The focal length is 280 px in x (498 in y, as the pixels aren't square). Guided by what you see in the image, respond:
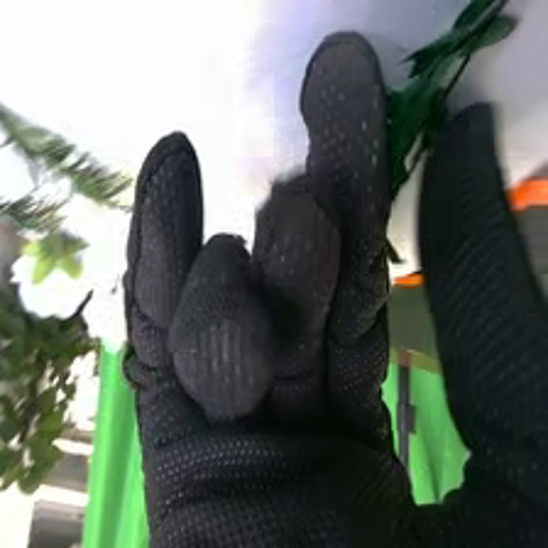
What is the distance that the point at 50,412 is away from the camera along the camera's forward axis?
2.419m

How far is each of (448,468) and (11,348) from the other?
121.77 inches

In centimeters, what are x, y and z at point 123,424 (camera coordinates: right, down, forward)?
(-70.9, 39.7, 127.1)

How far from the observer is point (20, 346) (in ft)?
7.343

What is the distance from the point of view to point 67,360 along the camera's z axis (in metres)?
2.456

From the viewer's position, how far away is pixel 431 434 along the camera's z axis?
127.9 centimetres

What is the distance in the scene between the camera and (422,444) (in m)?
1.273

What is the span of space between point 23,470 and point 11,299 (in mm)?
827

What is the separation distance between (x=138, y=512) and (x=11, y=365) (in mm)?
1821

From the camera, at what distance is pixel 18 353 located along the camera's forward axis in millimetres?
2226

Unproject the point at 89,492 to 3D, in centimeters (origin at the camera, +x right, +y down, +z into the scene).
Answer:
(-83.4, 55.3, 121.8)

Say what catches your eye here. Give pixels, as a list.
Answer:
- leafy green sprig (417,116)
- white flower (52,292)

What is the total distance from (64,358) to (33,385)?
0.813ft

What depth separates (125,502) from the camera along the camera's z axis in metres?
1.242

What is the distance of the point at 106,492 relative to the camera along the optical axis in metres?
1.230
